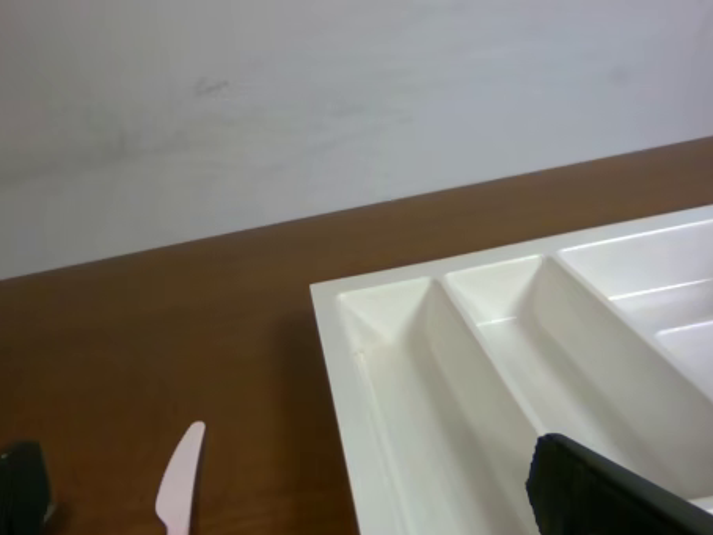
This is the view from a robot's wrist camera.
1. vertical offset, wrist-cam image, gripper line to the knife
Use millimetres. Answer in a sentence.
The gripper-frame vertical offset from the gripper line to the knife comes out to 176 mm down.
2. Horizontal alignment with the knife requires moving which way, left or right? Answer in a sentence.
The side of the gripper that the knife is on is the left.
3. Where does the tray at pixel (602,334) sit laterally compared with the fingertips? Use millimetres. Answer in a sentence.
Relative to the jaws, the side-to-side position of the tray is 191 mm right.
4. How far must I push the gripper forward so the fingertips line up with the knife? Use millimetres. Answer in a sentence.
Counting only the direction the gripper points, the knife is ahead of the jaw tips by 141 mm.
5. How far ahead of the fingertips is the tray, measured along the gripper's pointing direction? Use millimetres. Answer in a sentence.
To be level with the tray, the gripper must still advance 196 mm.
